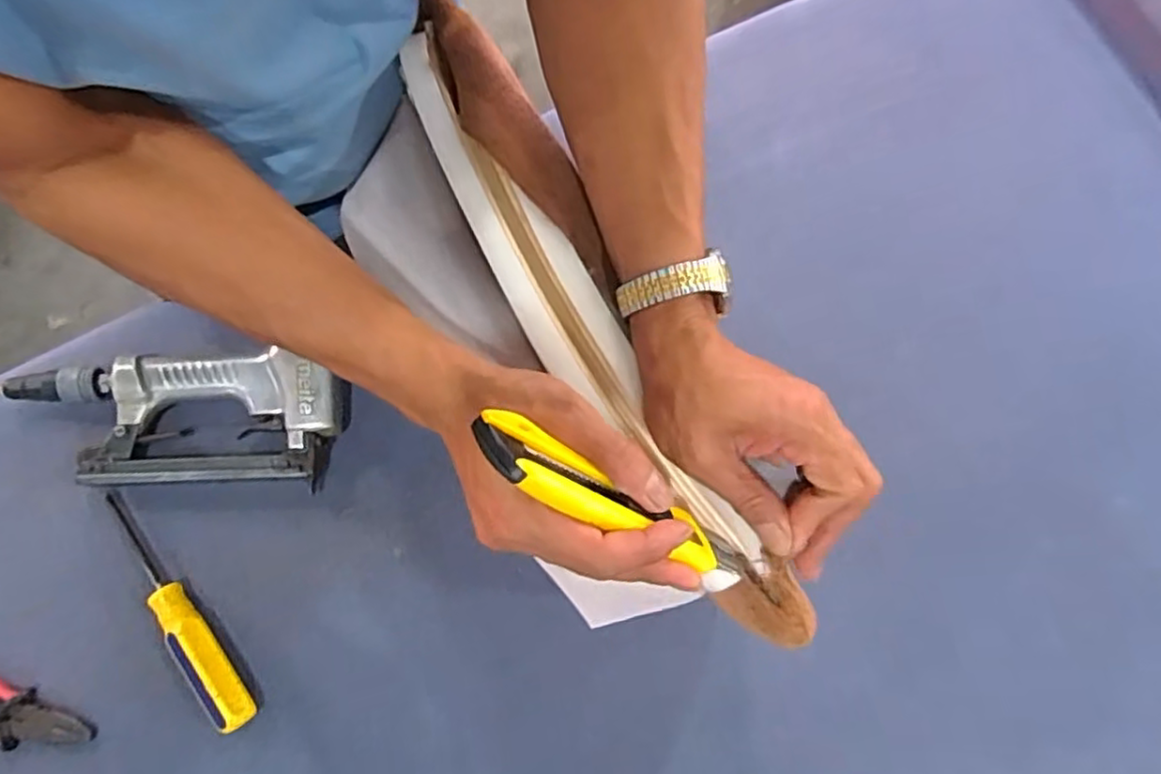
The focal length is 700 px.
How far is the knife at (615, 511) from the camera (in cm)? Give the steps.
Edge pixels: (472, 424), (739, 580)
Physical span across the line of sight ≈ 14.6 cm
Span in the image = √((739 - 472)² + (580 - 424)²) = 309 px
Distance = focal length · physical span / span in the image = 700 · 14.6 / 309 = 33.1 cm
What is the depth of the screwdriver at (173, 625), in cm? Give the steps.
Edge pixels: (104, 498), (246, 726)
Physical span across the line of sight ≈ 19.8 cm
Span in the image = √((246 - 104)² + (726 - 498)²) = 269 px
Distance = focal length · physical span / span in the image = 700 · 19.8 / 269 = 51.5 cm
